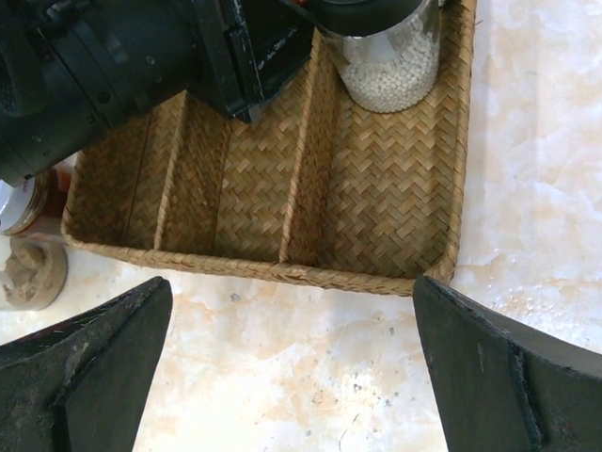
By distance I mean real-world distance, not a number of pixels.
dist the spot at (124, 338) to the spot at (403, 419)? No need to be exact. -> 19 cm.
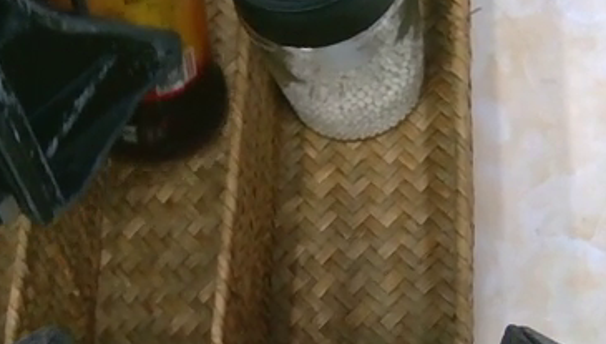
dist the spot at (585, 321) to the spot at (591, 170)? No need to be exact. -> 6 cm.
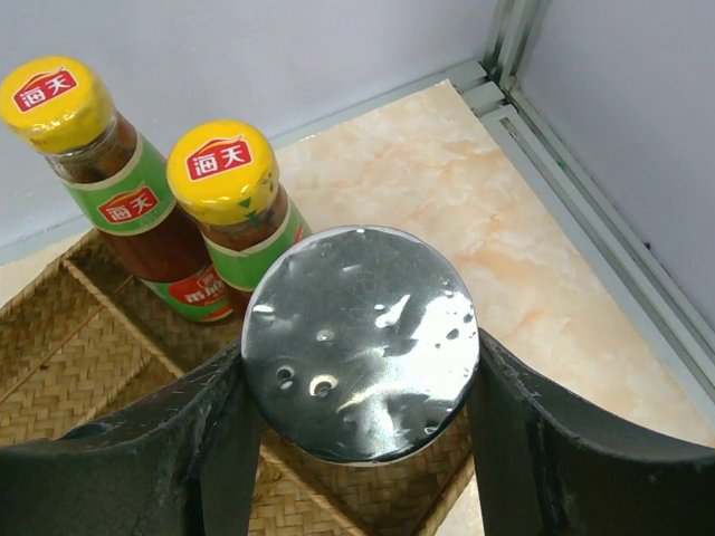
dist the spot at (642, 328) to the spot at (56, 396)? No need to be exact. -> 39 cm.
